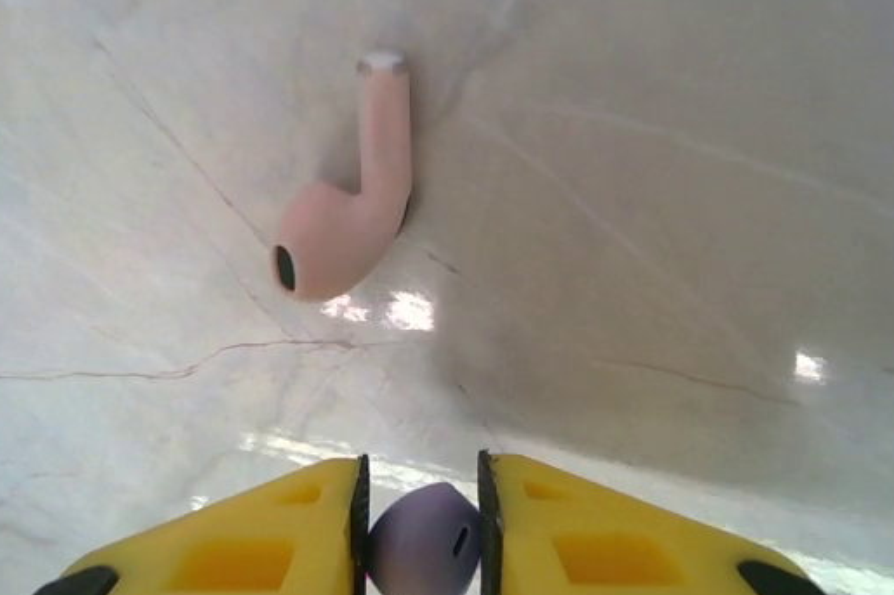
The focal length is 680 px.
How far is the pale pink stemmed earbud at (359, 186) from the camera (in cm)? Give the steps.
Actual size ~ 2.9 cm
Endpoints: (303, 299), (410, 85)
Size in pixels = sqrt((410 - 303)**2 + (299 - 85)**2) = 239 px
Depth = focal length * actual size / size in pixels = 680 * 2.9 / 239 = 8.3 cm
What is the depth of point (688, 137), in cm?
7.4
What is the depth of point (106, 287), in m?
0.122
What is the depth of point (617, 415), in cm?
9.3
